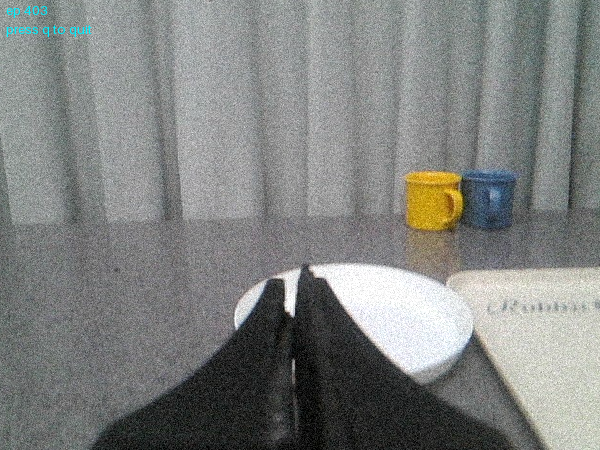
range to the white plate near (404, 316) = 405 mm
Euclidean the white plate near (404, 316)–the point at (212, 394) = 355 mm
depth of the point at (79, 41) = 677 mm
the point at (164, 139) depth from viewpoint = 726 mm
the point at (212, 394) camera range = 69 mm
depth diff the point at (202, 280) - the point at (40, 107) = -186 mm
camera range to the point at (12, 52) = 664 mm
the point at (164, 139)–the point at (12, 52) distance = 239 mm
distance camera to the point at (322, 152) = 710 mm
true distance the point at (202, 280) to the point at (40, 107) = 405 mm
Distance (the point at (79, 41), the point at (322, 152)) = 388 mm
